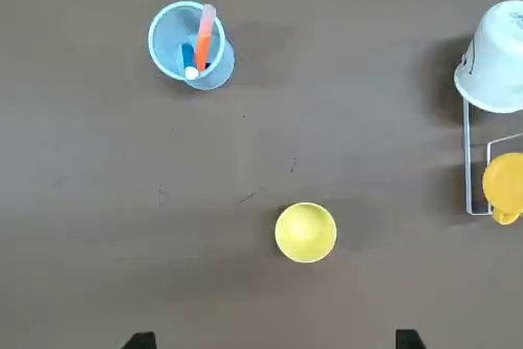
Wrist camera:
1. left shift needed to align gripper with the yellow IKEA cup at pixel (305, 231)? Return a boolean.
False
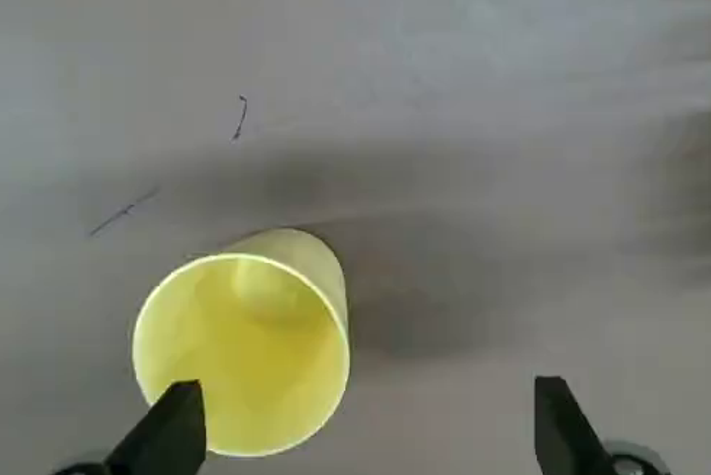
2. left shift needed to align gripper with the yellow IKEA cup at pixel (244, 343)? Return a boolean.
True
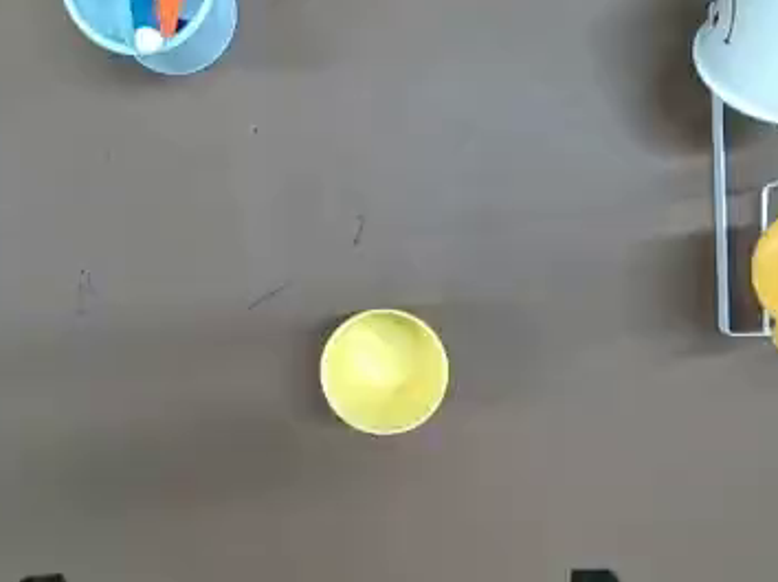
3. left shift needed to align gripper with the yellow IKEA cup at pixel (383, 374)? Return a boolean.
False
